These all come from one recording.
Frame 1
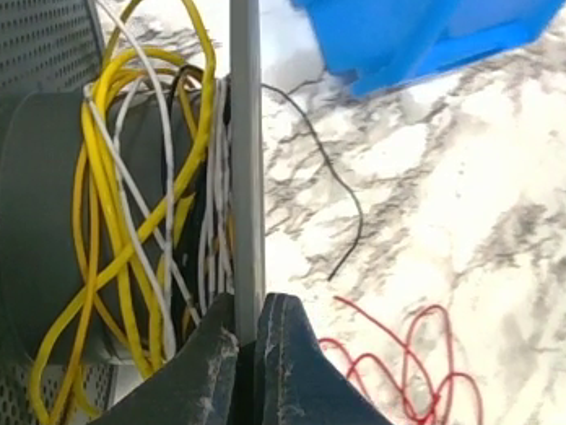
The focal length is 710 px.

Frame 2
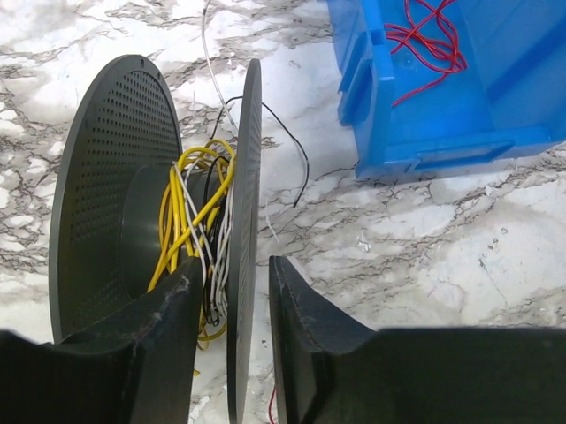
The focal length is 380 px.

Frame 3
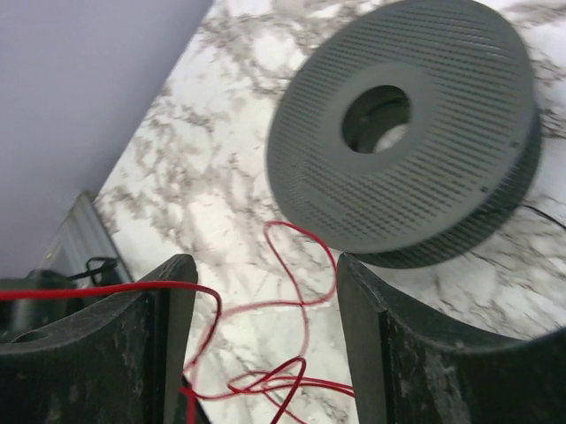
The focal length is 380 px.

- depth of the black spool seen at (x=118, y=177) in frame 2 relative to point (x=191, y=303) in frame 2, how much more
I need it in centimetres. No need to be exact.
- 6 centimeters
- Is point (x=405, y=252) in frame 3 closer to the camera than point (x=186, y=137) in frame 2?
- Yes
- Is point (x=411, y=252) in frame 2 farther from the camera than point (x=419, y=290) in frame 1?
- No
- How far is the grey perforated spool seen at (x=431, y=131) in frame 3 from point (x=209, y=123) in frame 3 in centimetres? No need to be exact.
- 33 centimeters
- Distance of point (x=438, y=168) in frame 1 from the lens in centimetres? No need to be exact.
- 47 centimeters
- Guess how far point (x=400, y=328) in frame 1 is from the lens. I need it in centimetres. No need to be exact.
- 42 centimeters
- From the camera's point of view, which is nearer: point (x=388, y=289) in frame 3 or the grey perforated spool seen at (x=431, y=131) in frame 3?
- Point (x=388, y=289) in frame 3
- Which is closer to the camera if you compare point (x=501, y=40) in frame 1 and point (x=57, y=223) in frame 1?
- Point (x=57, y=223) in frame 1
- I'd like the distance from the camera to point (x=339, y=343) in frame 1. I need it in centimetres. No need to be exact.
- 38 centimeters
